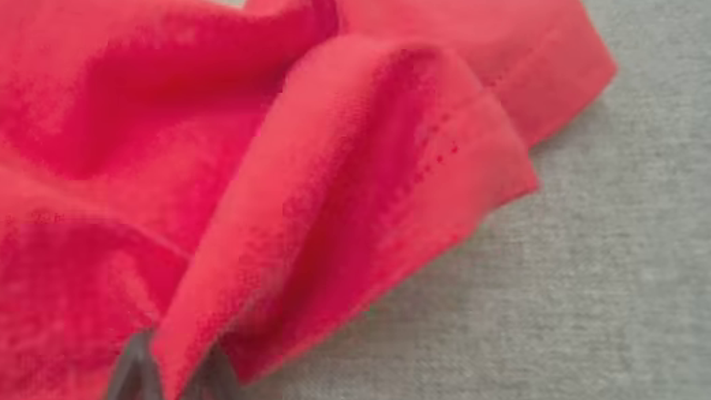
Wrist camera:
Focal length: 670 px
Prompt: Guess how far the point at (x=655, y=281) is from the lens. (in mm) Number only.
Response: 134

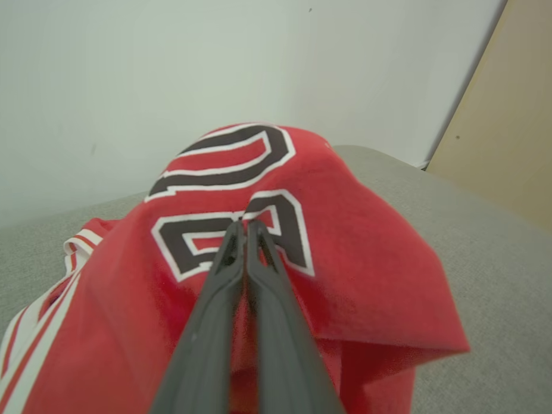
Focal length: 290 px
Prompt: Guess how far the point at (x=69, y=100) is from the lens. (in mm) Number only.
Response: 341

